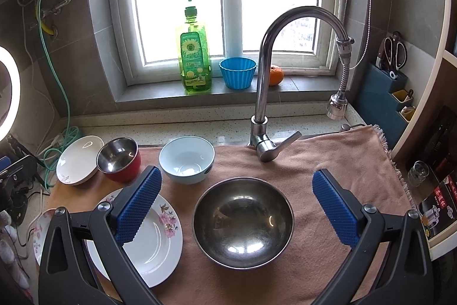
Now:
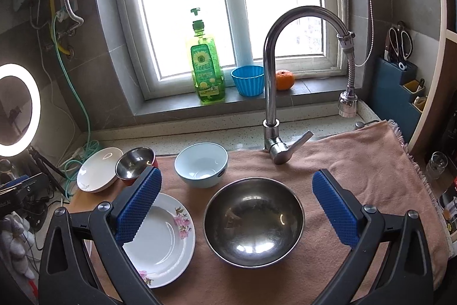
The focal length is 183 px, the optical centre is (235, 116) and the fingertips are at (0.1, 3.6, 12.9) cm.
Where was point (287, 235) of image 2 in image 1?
[275, 236]
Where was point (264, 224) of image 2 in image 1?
[252, 225]
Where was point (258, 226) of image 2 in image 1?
[246, 226]
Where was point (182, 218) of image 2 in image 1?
[168, 216]
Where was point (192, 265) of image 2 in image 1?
[180, 264]
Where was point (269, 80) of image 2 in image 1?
[262, 76]
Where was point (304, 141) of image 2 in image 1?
[293, 140]
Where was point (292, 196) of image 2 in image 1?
[281, 196]
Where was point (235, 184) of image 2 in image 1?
[224, 183]
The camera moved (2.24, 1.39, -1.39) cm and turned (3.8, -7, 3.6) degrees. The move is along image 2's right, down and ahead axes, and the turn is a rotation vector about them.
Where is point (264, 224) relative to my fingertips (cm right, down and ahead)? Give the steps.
Match in image 1: (252, 225)
Lens distortion: large, but it has little effect on this depth
Corrected for the turn = (252, 225) rotated by (-3.8, 7, -3.6) degrees = (284, 243)
Shift in x = 284 - 264 = 20 px
Pixels from centre = 284 - 235 = 49 px
Depth = (focal length * move right - pixels from centre * move ahead) / shift = (183 * 2.24 - 49 * (-1.39)) / 20 = (409.92 - (-68.11)) / 20 = 478.03 / 20 = 23.9 cm
Right of the camera ≈ 4.3 cm
Down from the camera ≈ 16.2 cm
Offset = (right, down, depth) - fingertips = (4.3, 16.2, 23.9) - (0.1, 3.6, 12.9) = (4.2, 12.6, 11.0) cm
Between the fingers? no
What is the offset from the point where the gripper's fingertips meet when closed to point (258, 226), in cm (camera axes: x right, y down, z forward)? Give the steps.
Match in image 1: (246, 226)
Lens distortion: large, but it has little effect on this depth
Corrected for the turn = (246, 226) rotated by (-3.8, 7, -3.6) degrees = (277, 244)
Shift in x = 277 - 258 = 19 px
Pixels from centre = 277 - 235 = 42 px
Depth = (focal length * move right - pixels from centre * move ahead) / shift = (183 * 2.24 - 42 * (-1.39)) / 19 = (409.92 - (-58.38)) / 19 = 468.3 / 19 = 24.6 cm
Right of the camera ≈ 3.5 cm
Down from the camera ≈ 16.9 cm
Offset = (right, down, depth) - fingertips = (3.5, 16.9, 24.6) - (0.1, 3.6, 12.9) = (3.4, 13.3, 11.7) cm
Between the fingers? no
